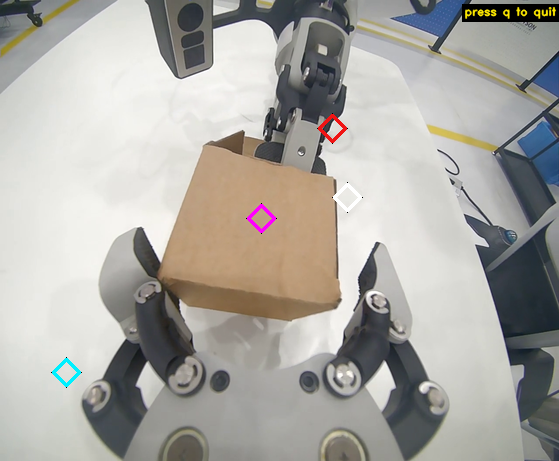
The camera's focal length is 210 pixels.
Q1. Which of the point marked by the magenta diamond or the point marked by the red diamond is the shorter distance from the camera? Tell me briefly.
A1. Closer: the point marked by the magenta diamond

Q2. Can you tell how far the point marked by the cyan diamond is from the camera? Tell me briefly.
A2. Its depth is about 0.119 metres.

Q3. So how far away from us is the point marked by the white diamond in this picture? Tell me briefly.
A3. 0.234 metres from the camera.

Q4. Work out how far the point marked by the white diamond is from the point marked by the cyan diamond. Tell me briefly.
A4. It comes to 0.277 metres.

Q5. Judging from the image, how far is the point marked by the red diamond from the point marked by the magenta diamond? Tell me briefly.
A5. Roughly 0.249 metres in a straight line.

